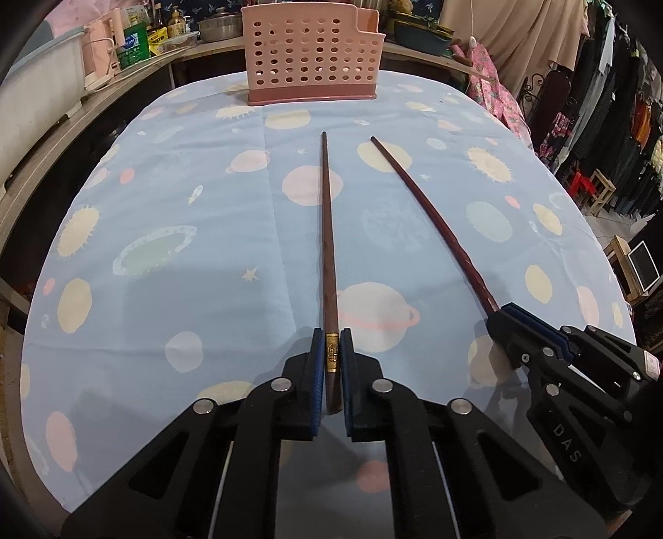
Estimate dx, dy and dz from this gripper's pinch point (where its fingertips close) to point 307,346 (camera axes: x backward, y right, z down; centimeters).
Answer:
(0.4, -1.3, 0.5)

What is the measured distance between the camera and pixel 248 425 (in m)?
0.058

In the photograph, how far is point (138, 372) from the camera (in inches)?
4.19

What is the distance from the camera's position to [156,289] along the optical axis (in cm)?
13.5

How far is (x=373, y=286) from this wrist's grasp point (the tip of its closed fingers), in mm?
38

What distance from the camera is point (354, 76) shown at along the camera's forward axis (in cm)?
27.5

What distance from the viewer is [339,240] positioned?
0.536 ft

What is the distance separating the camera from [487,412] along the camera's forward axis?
0.356 ft

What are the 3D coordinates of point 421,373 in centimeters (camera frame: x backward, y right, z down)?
(-12.2, 4.7, 5.5)

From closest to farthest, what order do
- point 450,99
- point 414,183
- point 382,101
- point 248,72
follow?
point 414,183 < point 248,72 < point 382,101 < point 450,99

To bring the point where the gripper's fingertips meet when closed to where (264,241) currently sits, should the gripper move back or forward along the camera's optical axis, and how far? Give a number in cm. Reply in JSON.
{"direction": "forward", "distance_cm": 2.9}

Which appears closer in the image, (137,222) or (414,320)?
(414,320)

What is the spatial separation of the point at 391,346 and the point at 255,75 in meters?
0.335

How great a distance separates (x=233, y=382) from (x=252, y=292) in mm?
52

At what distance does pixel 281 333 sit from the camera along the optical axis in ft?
0.424

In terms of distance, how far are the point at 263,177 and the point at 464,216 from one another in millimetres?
168

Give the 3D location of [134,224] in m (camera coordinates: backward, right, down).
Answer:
(-0.160, -0.162, -0.036)

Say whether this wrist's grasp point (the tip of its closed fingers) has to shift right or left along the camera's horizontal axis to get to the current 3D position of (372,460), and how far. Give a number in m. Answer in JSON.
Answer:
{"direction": "right", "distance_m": 0.020}

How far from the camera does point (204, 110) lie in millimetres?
271

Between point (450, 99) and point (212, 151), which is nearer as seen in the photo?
point (212, 151)

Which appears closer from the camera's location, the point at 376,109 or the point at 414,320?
the point at 414,320

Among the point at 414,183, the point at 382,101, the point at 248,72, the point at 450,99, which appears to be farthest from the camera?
the point at 450,99

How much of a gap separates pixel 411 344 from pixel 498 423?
0.077m

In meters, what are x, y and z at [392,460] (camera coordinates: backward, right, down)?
(-0.051, 0.016, 0.050)

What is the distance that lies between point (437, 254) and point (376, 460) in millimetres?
132

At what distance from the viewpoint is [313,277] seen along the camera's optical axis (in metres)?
0.148

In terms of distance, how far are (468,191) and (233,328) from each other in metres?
0.223
